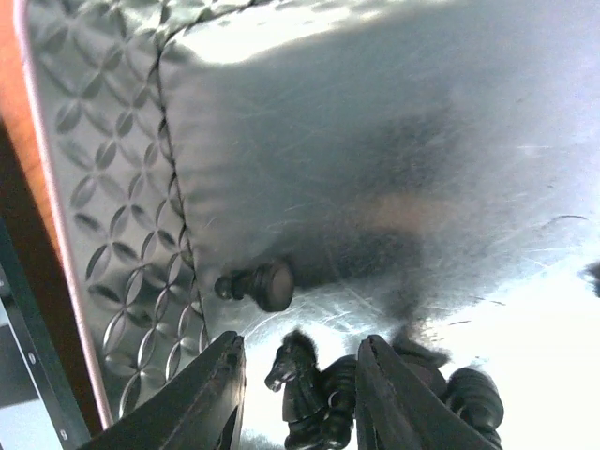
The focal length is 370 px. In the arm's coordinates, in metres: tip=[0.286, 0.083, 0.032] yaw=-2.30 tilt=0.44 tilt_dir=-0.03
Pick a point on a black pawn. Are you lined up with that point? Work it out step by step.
Black pawn: at (267, 283)
Going straight down, the gripper lands at: (323, 319)
Error right in the picture: about -0.014 m
Error up in the picture: about 0.013 m
Picture right, in the arm's axes = (cos(yaw), sin(yaw)) = (cos(-2.30), sin(-2.30)) = (-0.666, -0.746)
Picture up, in the arm's axes = (-sin(yaw), cos(yaw)) = (0.746, -0.666)
Move = error right * picture right + error up * picture up = -0.014 * (-0.666, -0.746) + 0.013 * (0.746, -0.666) = (0.019, 0.002) m
Target = tip + move = (0.286, 0.083) + (0.019, 0.002) = (0.305, 0.085) m
Distance to move = sqrt(0.019^2 + 0.002^2) = 0.019 m
Lined up (within 0.02 m)? 0.019 < 0.02, so yes
